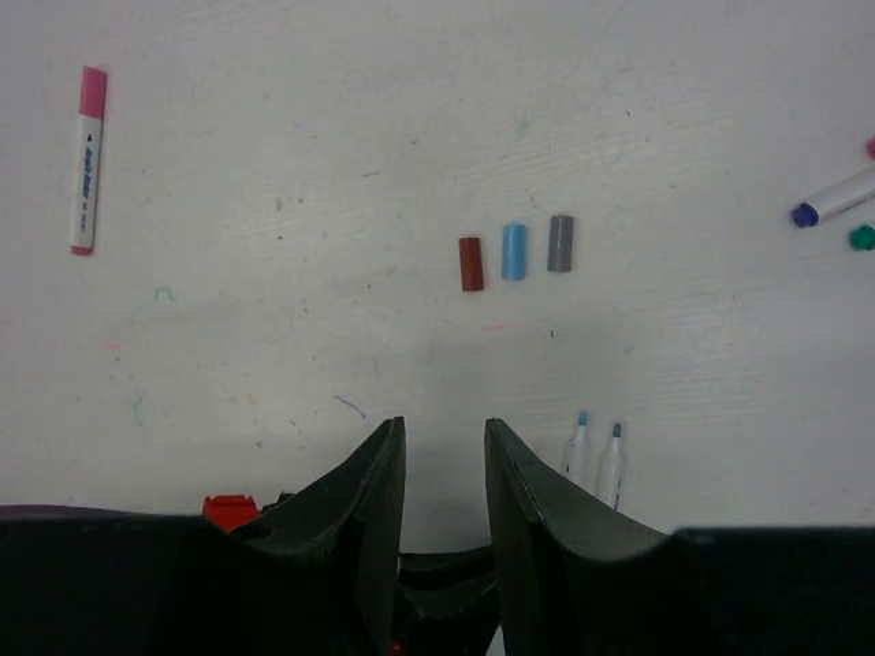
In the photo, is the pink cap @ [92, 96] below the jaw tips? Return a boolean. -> False.
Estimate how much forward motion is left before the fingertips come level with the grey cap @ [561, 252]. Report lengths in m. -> Around 0.140 m to go.
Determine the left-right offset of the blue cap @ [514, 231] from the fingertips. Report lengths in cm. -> It's 3.8 cm right.
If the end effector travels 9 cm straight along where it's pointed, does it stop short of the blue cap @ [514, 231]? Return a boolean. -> True
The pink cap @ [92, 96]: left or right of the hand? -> I'm going with left.
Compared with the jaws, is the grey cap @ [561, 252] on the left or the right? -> Confirmed: right.
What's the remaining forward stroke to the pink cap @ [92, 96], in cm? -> 25.8 cm or so.
